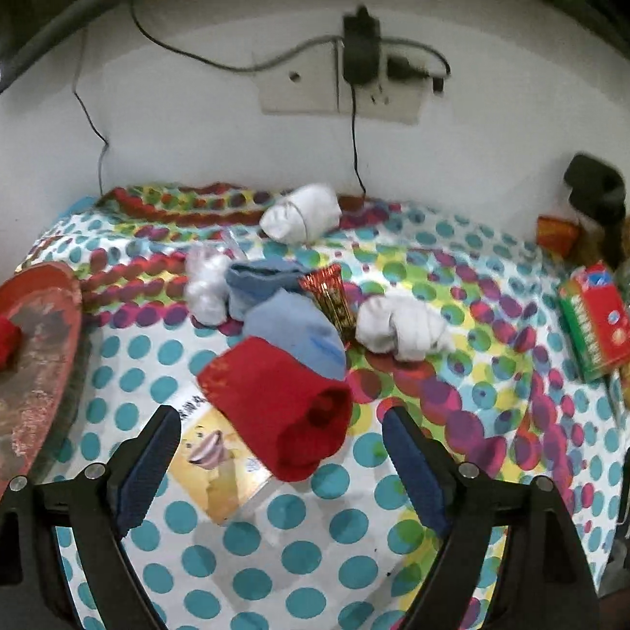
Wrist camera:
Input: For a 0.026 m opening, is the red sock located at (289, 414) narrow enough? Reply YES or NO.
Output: NO.
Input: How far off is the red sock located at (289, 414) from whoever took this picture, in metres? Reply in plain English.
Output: 0.127 m from the camera.
